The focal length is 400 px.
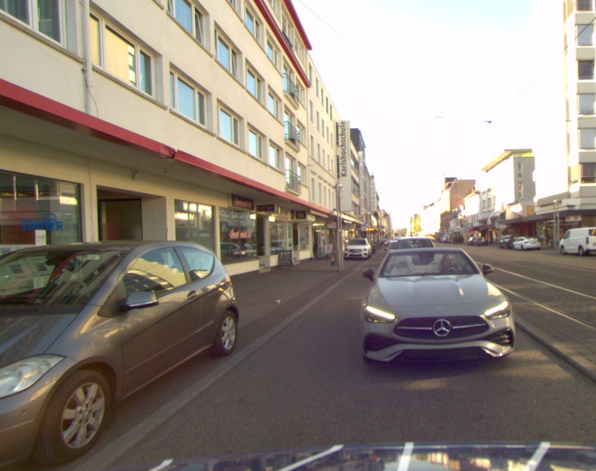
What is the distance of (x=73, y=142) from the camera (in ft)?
25.7

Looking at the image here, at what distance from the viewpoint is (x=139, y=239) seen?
13849mm

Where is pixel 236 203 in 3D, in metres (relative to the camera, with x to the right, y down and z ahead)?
(-2.12, -1.25, 16.98)

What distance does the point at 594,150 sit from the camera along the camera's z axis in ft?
102

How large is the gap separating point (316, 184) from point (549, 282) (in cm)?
2322

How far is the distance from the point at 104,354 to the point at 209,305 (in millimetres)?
1848

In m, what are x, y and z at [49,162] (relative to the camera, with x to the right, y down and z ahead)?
(-4.36, -1.35, 9.10)

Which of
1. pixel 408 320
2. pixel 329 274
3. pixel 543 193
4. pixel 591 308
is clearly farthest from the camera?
pixel 543 193

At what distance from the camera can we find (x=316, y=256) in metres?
33.4

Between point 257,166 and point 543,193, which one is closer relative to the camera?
point 257,166

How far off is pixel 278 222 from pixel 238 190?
10.9 meters

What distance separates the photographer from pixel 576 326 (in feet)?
19.0

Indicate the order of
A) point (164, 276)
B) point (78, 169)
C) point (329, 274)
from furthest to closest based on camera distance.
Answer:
point (329, 274) > point (78, 169) > point (164, 276)

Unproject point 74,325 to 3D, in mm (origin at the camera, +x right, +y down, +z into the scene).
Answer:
(-1628, 703, 3703)

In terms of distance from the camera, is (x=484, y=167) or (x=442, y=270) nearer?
(x=442, y=270)

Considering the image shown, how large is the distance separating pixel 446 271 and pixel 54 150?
720 centimetres

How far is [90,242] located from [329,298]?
569cm

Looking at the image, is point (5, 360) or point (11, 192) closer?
point (5, 360)

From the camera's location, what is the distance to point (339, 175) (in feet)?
147

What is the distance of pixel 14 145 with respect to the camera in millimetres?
8236

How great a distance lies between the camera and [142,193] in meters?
11.7

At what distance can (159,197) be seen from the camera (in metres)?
12.4

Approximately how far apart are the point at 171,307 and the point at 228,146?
41.5 feet
